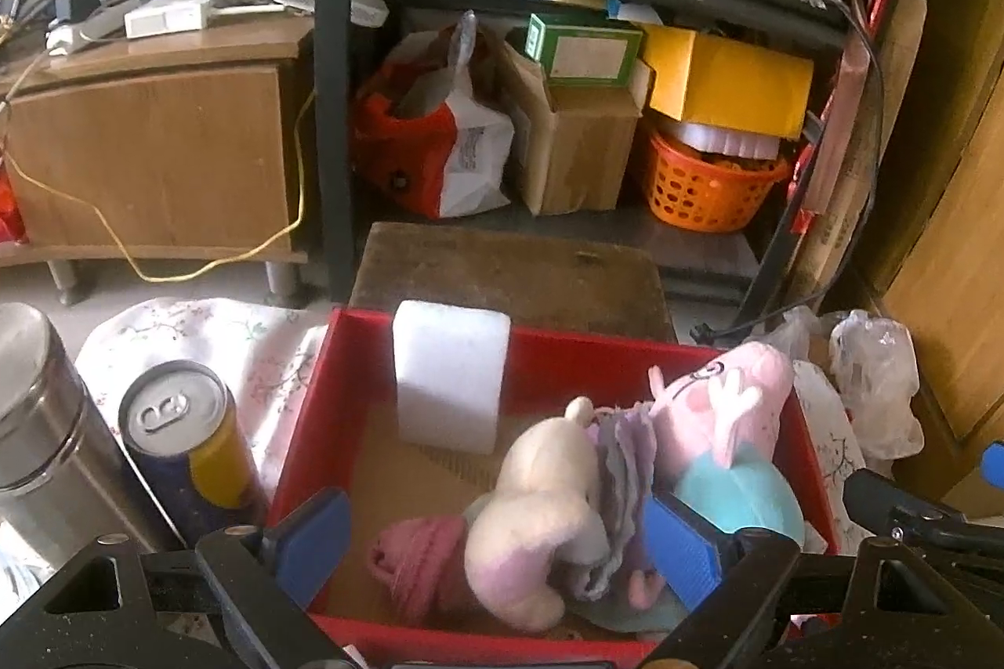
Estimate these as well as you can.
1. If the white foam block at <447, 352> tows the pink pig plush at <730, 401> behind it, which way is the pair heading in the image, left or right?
left
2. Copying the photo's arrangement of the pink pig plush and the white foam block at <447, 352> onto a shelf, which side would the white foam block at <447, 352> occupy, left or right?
left
